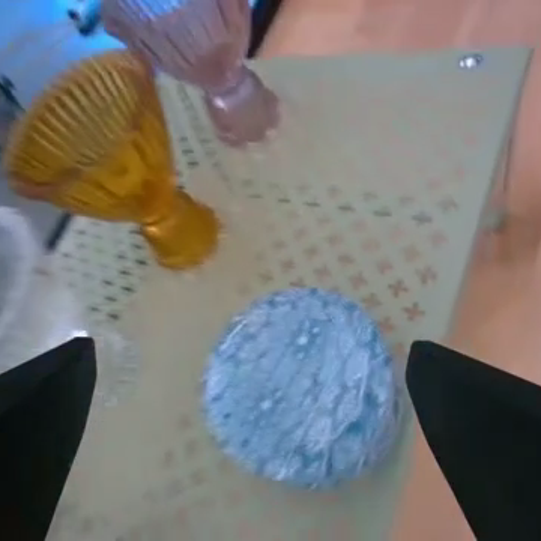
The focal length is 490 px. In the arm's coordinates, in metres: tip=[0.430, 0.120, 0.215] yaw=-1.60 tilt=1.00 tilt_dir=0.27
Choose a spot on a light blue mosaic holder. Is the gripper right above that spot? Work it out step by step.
Light blue mosaic holder: at (302, 386)
Spot straight below the gripper: (305, 419)
Error right in the image ≈ 0.001 m
Error up in the image ≈ 0.010 m
Image right, in the arm's axes = (cos(yaw), sin(yaw)) = (cos(-1.60), sin(-1.60)) = (-0.029, -1.000)
Image up, in the arm's axes = (-sin(yaw), cos(yaw)) = (1.000, -0.029)
Move = error right × image right + error up × image up = 0.001 × (-0.029, -1.000) + 0.010 × (1.000, -0.029) = (0.010, -0.001) m
Goal = tip + move = (0.430, 0.120) + (0.010, -0.001) = (0.440, 0.119) m
Distance to move = √(0.010² + (-0.001)²) = 0.010 m
Lined up (within 0.02 m)? 0.010 < 0.02, so yes
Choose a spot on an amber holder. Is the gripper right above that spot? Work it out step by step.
Amber holder: at (113, 151)
Spot straight below the gripper: (305, 419)
Error right in the image ≈ -0.049 m
Error up in the image ≈ 0.092 m
Image right, in the arm's axes = (cos(yaw), sin(yaw)) = (cos(-1.60), sin(-1.60)) = (-0.029, -1.000)
Image up, in the arm's axes = (-sin(yaw), cos(yaw)) = (1.000, -0.029)
Move = error right × image right + error up × image up = -0.049 × (-0.029, -1.000) + 0.092 × (1.000, -0.029) = (0.093, 0.046) m
Goal = tip + move = (0.430, 0.120) + (0.093, 0.046) = (0.523, 0.166) m
Distance to move = √(0.093² + 0.046²) = 0.104 m
Lined up (within 0.02 m)? 0.104 ≥ 0.02, so no
